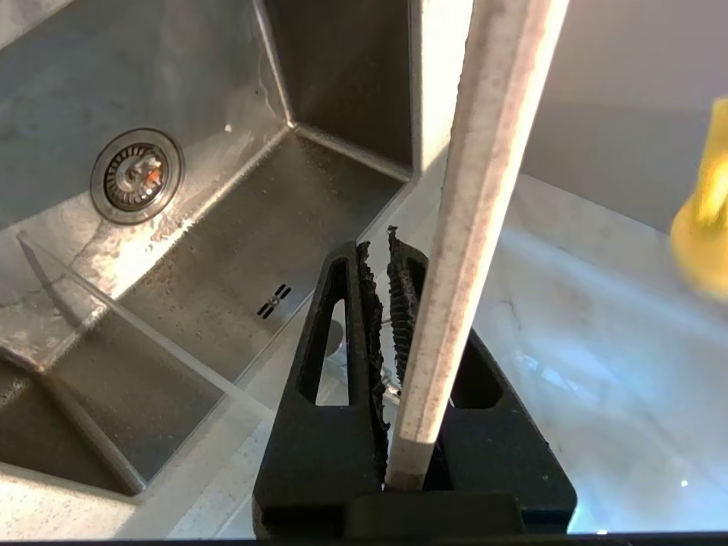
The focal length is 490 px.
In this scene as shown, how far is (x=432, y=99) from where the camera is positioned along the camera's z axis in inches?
22.69

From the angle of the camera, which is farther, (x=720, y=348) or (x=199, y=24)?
(x=720, y=348)

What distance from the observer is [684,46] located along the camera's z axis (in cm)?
52.2

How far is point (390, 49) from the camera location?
0.522 m

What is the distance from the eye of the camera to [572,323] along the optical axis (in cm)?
64.9

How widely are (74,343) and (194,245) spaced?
0.606 feet

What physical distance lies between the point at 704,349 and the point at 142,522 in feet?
2.211

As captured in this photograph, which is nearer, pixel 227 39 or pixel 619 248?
pixel 227 39

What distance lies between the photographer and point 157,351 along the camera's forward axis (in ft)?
1.822

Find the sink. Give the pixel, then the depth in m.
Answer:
(72,249), 0.512 m

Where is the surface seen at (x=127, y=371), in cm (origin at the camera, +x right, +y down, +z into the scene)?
(-27.5, 11.4, 54.3)

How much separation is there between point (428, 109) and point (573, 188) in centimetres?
29.8

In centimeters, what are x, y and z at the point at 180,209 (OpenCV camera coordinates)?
(-23.8, -8.2, 61.4)

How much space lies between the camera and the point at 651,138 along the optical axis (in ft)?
2.025

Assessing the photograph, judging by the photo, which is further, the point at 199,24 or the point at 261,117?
the point at 261,117

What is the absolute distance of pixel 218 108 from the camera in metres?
0.589

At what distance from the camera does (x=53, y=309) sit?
52.0 cm

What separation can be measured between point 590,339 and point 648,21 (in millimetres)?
365
